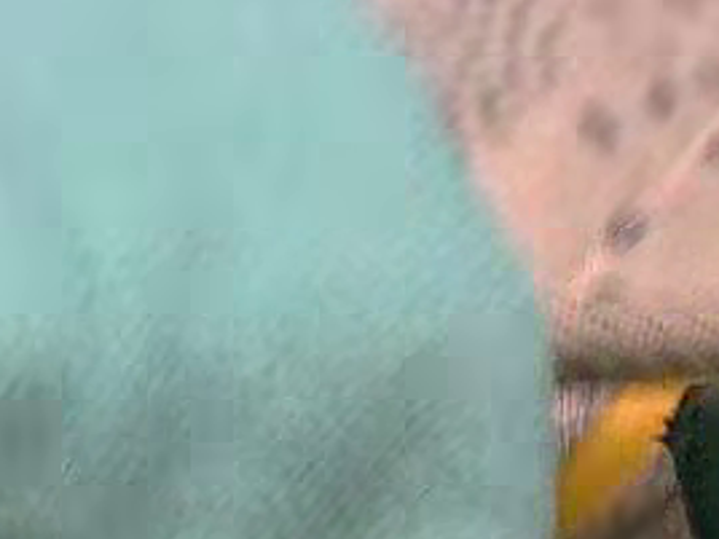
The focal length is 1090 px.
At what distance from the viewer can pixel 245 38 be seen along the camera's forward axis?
0.153 meters

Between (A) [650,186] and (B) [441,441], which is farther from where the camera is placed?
(A) [650,186]

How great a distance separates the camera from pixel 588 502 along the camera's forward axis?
0.462 feet

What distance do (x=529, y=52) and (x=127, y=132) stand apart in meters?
0.071

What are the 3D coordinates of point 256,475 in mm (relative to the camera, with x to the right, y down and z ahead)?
(-12, 23, 121)

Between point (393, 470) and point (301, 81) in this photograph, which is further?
point (301, 81)

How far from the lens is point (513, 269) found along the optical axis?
0.143 meters

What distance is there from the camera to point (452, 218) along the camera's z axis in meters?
0.146

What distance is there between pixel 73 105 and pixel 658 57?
0.095 meters

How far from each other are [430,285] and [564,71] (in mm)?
56

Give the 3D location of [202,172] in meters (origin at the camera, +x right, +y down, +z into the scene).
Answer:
(-0.019, -0.012, 0.134)

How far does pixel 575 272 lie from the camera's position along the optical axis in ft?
0.488

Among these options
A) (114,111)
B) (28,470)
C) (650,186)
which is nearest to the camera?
(28,470)

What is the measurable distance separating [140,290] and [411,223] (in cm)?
3.9

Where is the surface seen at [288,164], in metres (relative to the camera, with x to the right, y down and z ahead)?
(-0.009, -0.013, 0.139)

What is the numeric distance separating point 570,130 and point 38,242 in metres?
0.083

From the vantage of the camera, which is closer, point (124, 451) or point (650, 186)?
point (124, 451)

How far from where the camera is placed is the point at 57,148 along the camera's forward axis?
0.130 metres

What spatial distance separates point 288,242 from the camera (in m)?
0.131

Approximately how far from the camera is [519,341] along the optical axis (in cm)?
13.7

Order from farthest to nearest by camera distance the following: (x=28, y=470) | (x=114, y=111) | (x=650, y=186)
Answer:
(x=650, y=186) → (x=114, y=111) → (x=28, y=470)

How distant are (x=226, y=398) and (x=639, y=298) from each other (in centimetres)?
5.9

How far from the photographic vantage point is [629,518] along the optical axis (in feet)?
0.469
